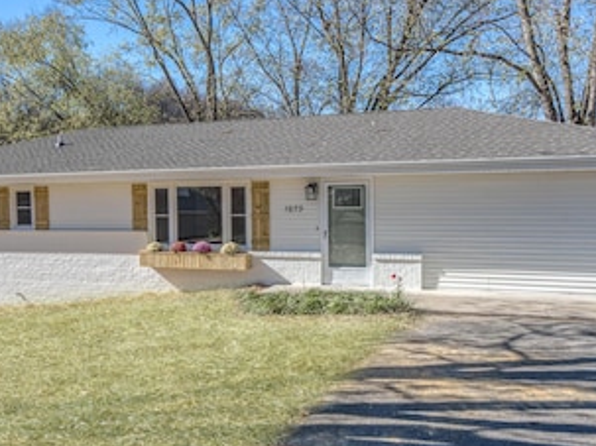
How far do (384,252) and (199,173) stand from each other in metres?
3.64

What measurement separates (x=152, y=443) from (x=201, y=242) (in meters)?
8.17

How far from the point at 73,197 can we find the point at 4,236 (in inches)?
76.1

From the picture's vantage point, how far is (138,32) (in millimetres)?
21215

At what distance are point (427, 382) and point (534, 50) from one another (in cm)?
1397

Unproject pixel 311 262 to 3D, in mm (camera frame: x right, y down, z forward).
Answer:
(213, 710, 11376)

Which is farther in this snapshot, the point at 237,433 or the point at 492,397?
the point at 492,397

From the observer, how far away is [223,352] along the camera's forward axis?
6.60 metres

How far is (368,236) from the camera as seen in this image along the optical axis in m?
11.2

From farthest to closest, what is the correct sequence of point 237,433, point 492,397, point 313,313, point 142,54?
point 142,54
point 313,313
point 492,397
point 237,433

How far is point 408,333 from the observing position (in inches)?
299

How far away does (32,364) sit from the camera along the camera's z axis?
634cm

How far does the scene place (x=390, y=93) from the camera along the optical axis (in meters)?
20.7

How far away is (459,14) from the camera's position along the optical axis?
727 inches

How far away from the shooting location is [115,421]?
427 centimetres

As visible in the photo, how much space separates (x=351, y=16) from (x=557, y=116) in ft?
23.3

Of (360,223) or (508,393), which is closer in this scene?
(508,393)

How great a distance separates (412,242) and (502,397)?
6048 millimetres

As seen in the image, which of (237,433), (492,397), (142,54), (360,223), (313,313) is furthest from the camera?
(142,54)

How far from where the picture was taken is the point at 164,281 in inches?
479

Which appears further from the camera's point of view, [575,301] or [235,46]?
[235,46]

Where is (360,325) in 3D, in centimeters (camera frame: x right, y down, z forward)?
(76, 129, 798)

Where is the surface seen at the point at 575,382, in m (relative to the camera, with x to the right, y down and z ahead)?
(2.30, 1.33, 5.49)
